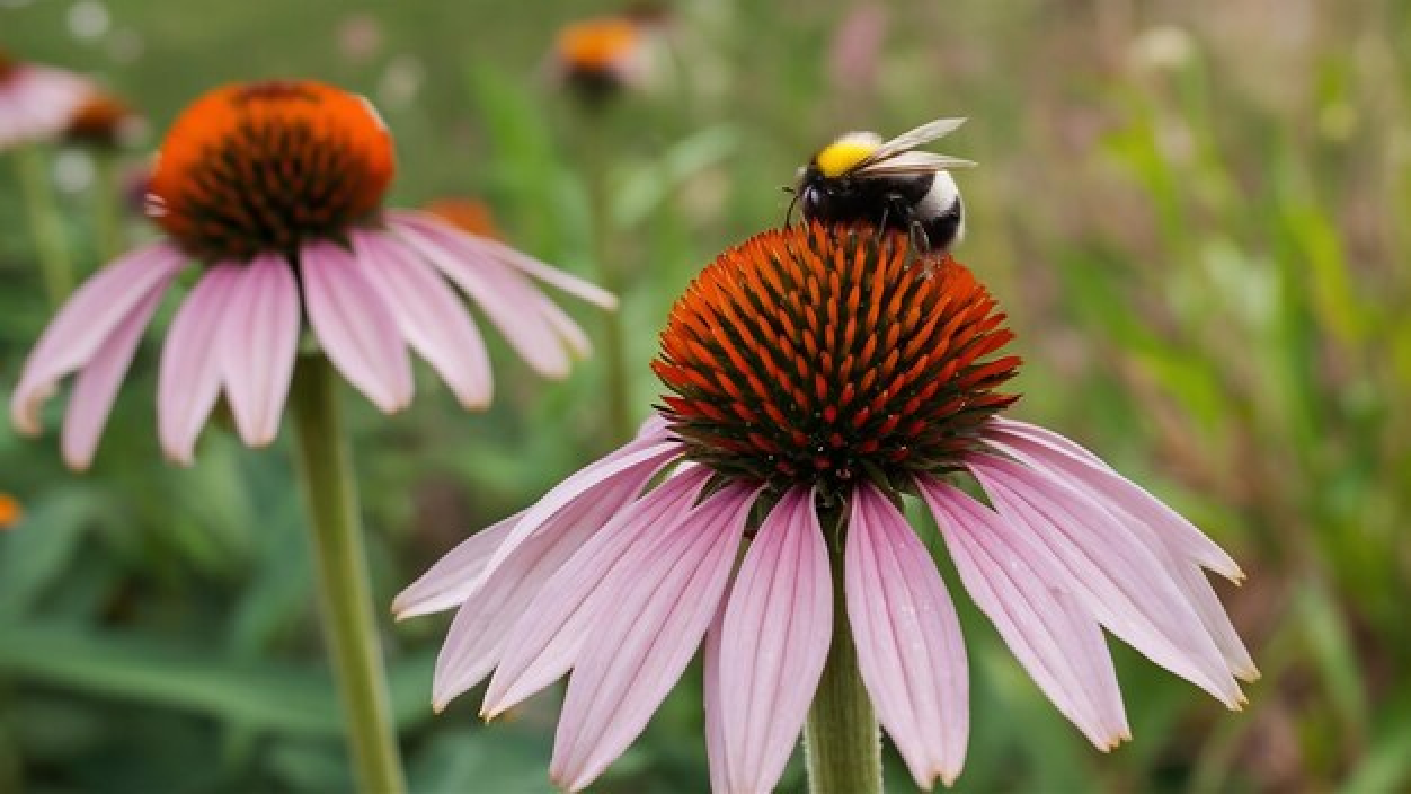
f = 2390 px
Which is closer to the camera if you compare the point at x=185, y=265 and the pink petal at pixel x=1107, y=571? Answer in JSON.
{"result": "pink petal at pixel x=1107, y=571"}
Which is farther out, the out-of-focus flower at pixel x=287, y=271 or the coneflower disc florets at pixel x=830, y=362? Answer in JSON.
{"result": "out-of-focus flower"}
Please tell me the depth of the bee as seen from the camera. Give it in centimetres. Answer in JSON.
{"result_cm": 25.6}
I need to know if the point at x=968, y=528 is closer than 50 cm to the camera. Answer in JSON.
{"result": true}
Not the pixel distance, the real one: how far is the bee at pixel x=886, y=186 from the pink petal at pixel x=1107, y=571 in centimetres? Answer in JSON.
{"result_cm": 5.9}
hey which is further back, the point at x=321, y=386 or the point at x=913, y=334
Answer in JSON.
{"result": "point at x=321, y=386"}
